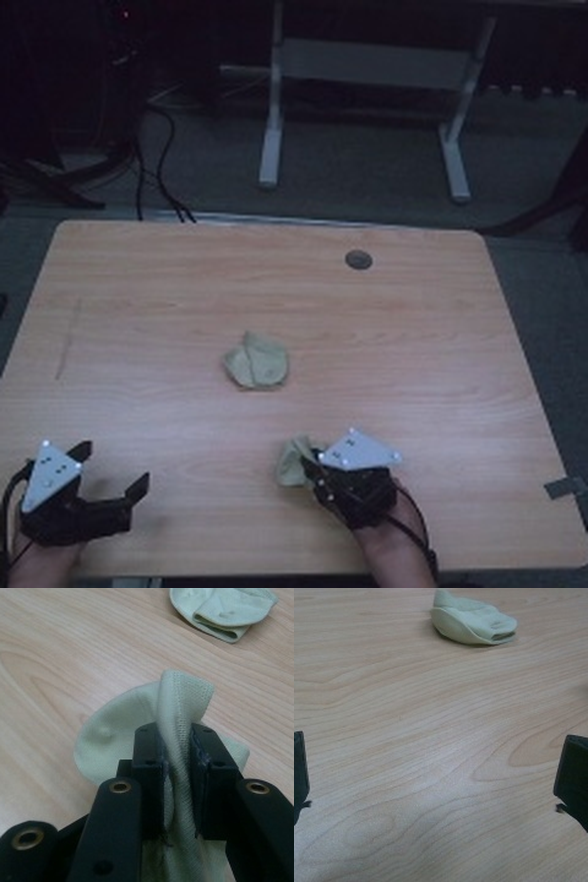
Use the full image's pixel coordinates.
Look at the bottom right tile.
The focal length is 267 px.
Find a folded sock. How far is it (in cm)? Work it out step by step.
Pixel: (474, 620)
Endpoints: (431, 609), (513, 636)
Apparent span = sqrt((513 - 431)^2 + (636 - 609)^2) = 86 px
Actual span ≈ 9.2 cm
Distance = focal length * actual span / apparent span = 267 * 9.2 / 86 = 28.6 cm
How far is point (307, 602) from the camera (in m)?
0.298
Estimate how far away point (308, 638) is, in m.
0.242
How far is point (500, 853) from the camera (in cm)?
12.6
